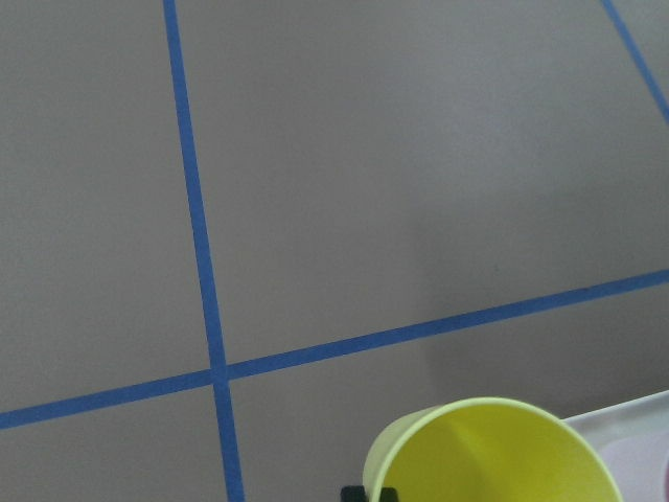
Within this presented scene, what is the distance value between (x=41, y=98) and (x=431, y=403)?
14.48 inches

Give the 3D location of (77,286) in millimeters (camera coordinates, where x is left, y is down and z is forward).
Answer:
(173, 22, 326)

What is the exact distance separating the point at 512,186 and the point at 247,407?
25.5cm

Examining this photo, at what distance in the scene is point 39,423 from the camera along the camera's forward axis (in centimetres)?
29.5

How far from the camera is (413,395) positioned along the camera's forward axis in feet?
1.041

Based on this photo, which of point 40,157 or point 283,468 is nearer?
point 283,468

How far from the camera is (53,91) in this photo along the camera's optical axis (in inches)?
14.91

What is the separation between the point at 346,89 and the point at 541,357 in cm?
25.4

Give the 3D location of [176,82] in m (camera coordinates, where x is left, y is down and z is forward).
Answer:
(0.128, -0.138, 0.390)

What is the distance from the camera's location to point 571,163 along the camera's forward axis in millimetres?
391

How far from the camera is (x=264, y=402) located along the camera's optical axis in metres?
0.309

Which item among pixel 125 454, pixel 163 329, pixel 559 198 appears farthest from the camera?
pixel 559 198

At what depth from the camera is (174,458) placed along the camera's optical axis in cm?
29.4

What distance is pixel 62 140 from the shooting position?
1.194ft

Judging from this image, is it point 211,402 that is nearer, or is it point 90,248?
point 211,402

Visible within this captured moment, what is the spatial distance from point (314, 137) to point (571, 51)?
0.818ft

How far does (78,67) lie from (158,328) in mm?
229

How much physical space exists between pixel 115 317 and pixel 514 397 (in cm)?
26.9

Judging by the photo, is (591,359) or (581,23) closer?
(591,359)

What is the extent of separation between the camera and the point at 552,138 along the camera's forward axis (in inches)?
15.66

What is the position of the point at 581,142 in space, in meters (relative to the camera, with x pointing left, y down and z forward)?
(-0.202, -0.091, 0.398)

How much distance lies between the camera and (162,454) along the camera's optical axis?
0.294 metres

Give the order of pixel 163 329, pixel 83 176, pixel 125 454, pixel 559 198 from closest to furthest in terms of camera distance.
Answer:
pixel 125 454 < pixel 163 329 < pixel 83 176 < pixel 559 198
